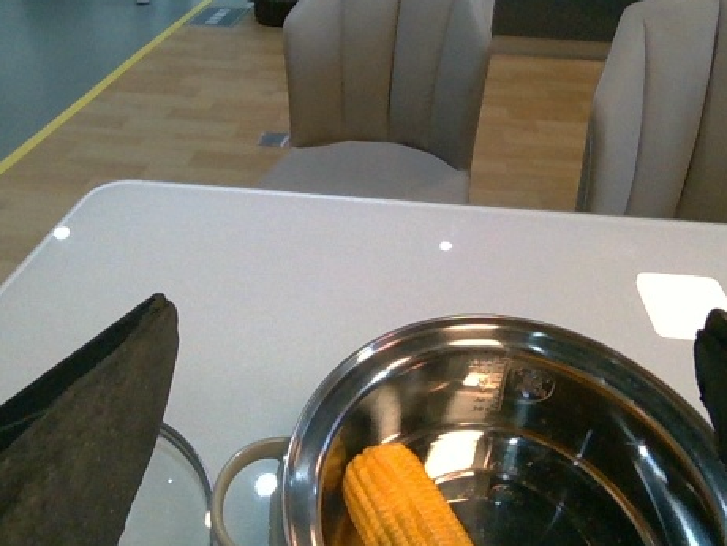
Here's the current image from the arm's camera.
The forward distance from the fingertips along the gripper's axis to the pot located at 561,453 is 7.7 in.
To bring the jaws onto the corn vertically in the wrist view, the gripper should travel 10.1 in down.
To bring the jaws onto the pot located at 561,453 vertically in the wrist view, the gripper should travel 11.4 in down.
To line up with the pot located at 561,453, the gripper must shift right.
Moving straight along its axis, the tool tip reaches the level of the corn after 5.0 in.
